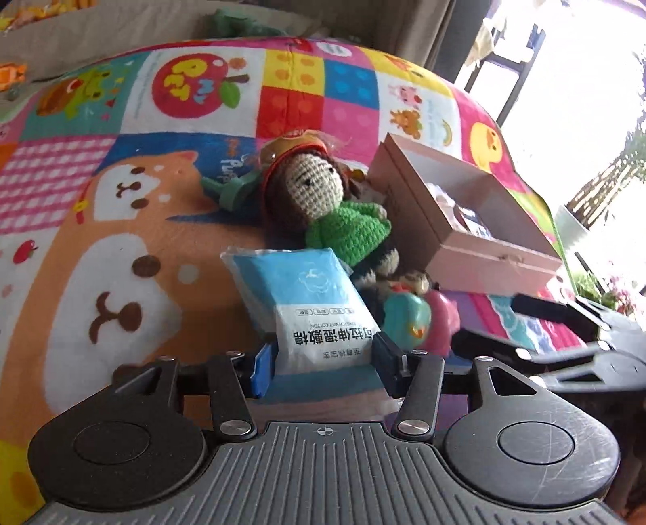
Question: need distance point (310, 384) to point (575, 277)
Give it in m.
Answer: roughly 2.104 meters

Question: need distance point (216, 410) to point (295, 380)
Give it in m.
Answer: roughly 0.053 meters

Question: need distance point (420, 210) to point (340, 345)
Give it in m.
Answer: roughly 0.184 meters

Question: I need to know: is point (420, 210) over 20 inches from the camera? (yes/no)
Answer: No.

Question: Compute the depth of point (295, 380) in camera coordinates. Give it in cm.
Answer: About 11.5 centimeters.

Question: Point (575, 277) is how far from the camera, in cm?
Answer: 144.5 centimeters from the camera.

